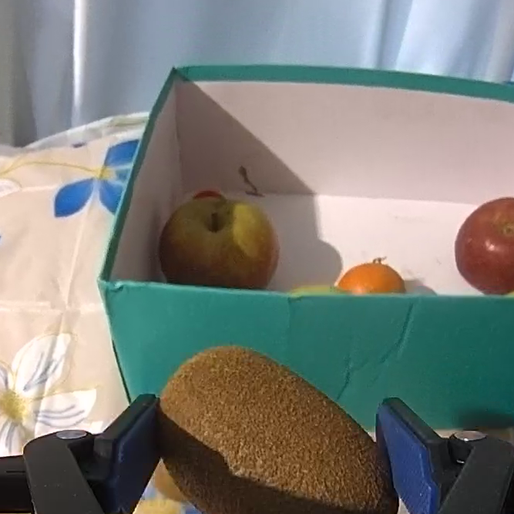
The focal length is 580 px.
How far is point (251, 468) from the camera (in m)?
0.121
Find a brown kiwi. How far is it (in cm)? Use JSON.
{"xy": [274, 466], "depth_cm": 12.0}
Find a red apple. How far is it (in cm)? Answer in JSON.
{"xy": [503, 244], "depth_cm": 33.7}
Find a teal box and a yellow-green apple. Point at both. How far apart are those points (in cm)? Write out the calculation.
Teal box: pixel (390, 354), depth ≈ 24.2 cm
Yellow-green apple: pixel (218, 244), depth ≈ 31.4 cm
Offset across the image ≈ 9.4 cm
Depth offset = 31.4 − 24.2 = 7.2 cm
Total distance = √(offset across the image² + depth offset²) = √(9.4² + 7.2²) = 11.8 cm
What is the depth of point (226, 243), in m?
0.314
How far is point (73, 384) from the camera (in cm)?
30.9
